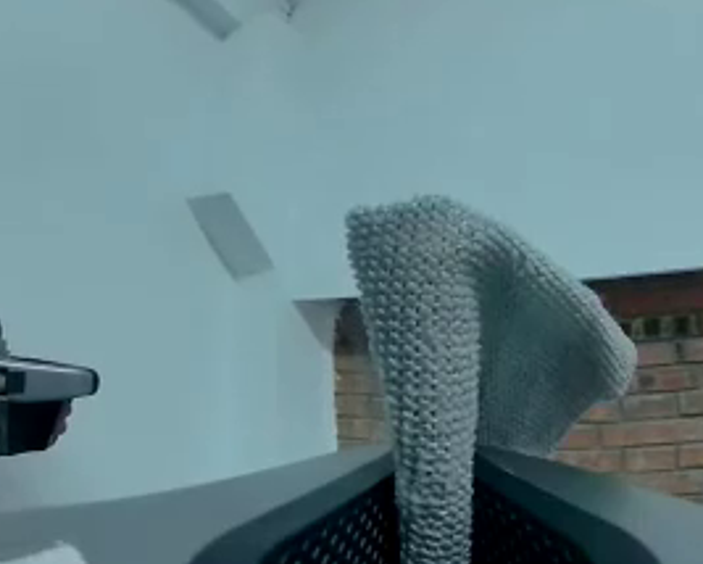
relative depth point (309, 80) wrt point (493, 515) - 101.4 cm
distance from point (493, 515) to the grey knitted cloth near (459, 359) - 3.4 cm
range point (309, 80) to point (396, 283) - 117.3 cm
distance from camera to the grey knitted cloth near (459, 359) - 7.4 cm
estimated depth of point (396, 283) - 7.6 cm
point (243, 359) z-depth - 99.7 cm
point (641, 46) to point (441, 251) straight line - 96.6 cm
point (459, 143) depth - 82.9 cm
